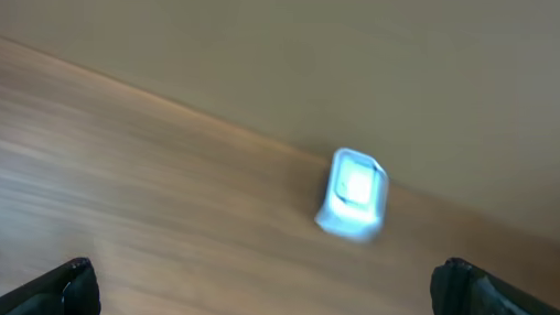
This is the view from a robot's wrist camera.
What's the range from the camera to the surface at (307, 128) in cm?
67.3 cm
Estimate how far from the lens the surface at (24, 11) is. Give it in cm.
56.3 cm
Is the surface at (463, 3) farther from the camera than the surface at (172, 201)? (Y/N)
N
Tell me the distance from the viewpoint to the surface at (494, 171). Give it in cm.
68.3 cm
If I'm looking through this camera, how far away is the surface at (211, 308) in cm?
49.5 cm
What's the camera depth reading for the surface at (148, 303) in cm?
47.1 cm
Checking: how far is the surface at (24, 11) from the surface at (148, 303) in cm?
50.3 cm
